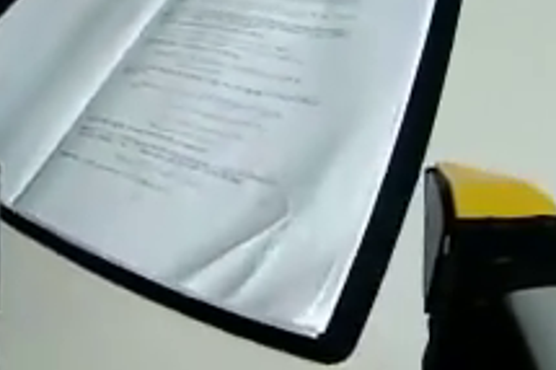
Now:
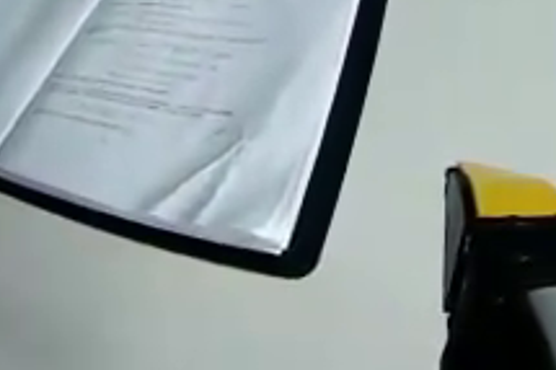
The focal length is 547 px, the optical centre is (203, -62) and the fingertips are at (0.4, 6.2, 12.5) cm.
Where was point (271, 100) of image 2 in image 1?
[319, 172]
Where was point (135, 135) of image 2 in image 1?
[172, 196]
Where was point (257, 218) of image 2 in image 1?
[298, 302]
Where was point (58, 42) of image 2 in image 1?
[91, 78]
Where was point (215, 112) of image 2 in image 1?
[259, 179]
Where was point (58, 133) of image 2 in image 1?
[88, 182]
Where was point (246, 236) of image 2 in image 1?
[285, 319]
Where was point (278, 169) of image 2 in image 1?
[322, 252]
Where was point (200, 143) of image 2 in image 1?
[242, 213]
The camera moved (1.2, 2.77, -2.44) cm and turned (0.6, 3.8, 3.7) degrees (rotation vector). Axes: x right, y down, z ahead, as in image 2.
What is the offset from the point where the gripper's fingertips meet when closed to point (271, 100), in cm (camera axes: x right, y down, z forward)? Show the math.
Same point in image 1: (319, 172)
Lens distortion: too large to triangulate
Depth: about 25.7 cm
Right of the camera: about 3.3 cm
Down from the camera: about 7.9 cm
Offset = (right, down, depth) - fingertips = (3.3, 7.9, 25.7) - (0.4, 6.2, 12.5) = (2.9, 1.7, 13.2) cm
If I closed now, would that point be between the fingertips? no
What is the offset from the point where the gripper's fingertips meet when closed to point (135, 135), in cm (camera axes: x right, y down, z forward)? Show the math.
Same point in image 1: (172, 196)
Lens distortion: too large to triangulate
Depth: about 26.8 cm
Right of the camera: about -3.5 cm
Down from the camera: about 10.2 cm
Offset = (right, down, depth) - fingertips = (-3.5, 10.2, 26.8) - (0.4, 6.2, 12.5) = (-3.9, 4.0, 14.3) cm
If I closed now, would that point be between the fingertips? no
